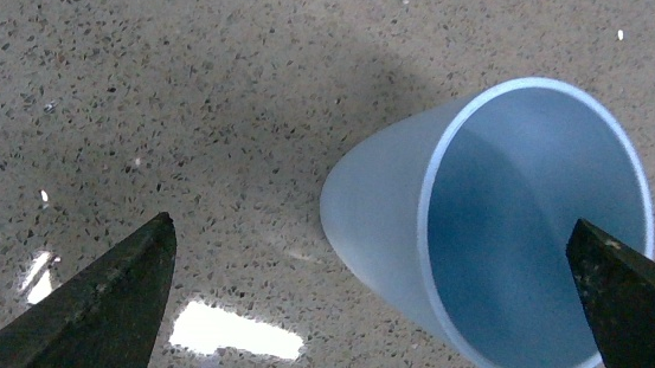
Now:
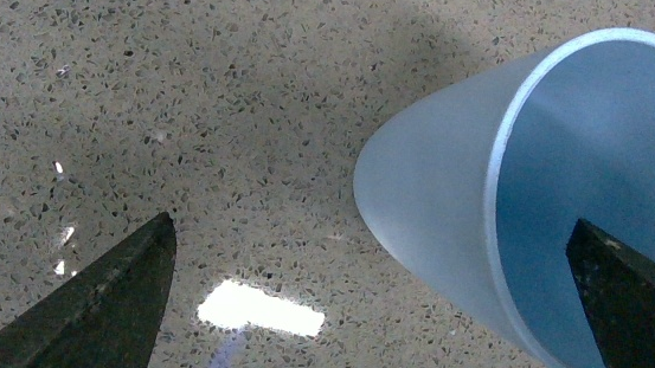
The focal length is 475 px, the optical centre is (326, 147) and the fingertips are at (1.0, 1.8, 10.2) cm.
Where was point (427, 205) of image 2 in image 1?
[377, 229]
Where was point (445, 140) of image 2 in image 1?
[391, 172]
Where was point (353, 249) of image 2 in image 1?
[320, 268]
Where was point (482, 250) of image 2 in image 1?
[417, 268]
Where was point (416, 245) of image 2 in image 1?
[371, 264]
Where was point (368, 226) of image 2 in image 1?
[334, 247]
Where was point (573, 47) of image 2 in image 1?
[494, 93]
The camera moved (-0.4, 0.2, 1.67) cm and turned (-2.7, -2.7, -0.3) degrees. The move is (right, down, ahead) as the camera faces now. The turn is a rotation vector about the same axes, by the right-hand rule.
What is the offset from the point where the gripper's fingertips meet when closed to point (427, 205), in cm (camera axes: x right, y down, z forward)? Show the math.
Match in image 1: (377, 229)
Lens distortion: small
Without the rotation = (377, 229) rotated by (2.7, 2.7, 0.3) degrees = (399, 207)
Shift in x = 399 - 427 = -28 px
Pixels from centre = 399 - 326 = 73 px
Depth = (focal length × move right - pixels from centre × move ahead) / shift = (475 × (-0.4) - 73 × 1.67) / (-28) = (-190 - 121.91) / (-28) = -311.91 / (-28) = 11.1 cm
Right of the camera = (x - centre x) × depth / focal length = (427 - 326) × 11.1 / 475 = 2.4 cm
Down from the camera = (y - centre y) × depth / focal length = (205 - 147) × 11.1 / 475 = 1.4 cm
Offset = (right, down, depth) - fingertips = (2.4, 1.4, 11.1) - (1.0, 1.8, 10.2) = (1.4, -0.4, 0.9) cm
Is that point where the fingertips would close? maybe
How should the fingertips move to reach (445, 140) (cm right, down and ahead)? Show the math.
Match in image 1: (391, 172)
Lens distortion: small
Without the rotation = (391, 172) rotated by (2.7, 2.7, 0.3) degrees = (414, 150)
Shift in x = 414 - 445 = -31 px
Pixels from centre = 414 - 326 = 88 px
Depth = (focal length × move right - pixels from centre × move ahead) / shift = (475 × (-0.4) - 88 × 1.67) / (-31) = (-190 - 146.96) / (-31) = -336.96 / (-31) = 10.9 cm
Right of the camera = (x - centre x) × depth / focal length = (445 - 326) × 10.9 / 475 = 2.7 cm
Down from the camera = (y - centre y) × depth / focal length = (140 - 147) × 10.9 / 475 = -0.2 cm
Offset = (right, down, depth) - fingertips = (2.7, -0.2, 10.9) - (1.0, 1.8, 10.2) = (1.7, -2.0, 0.7) cm
Is that point where the fingertips would close? no
